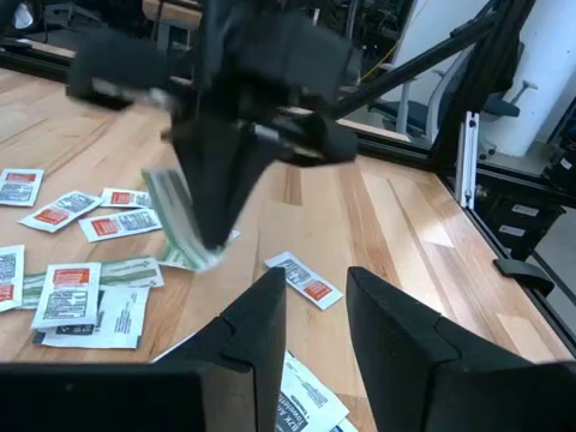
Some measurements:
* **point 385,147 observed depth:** 24.8 in.
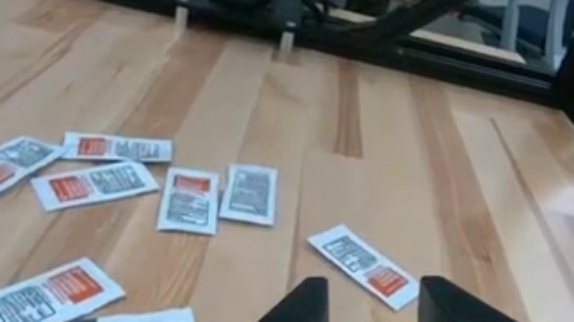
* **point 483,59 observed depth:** 25.1 in.
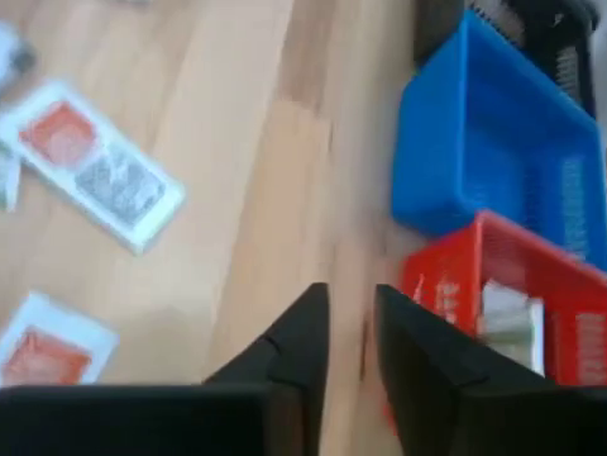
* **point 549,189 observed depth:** 11.4 in.
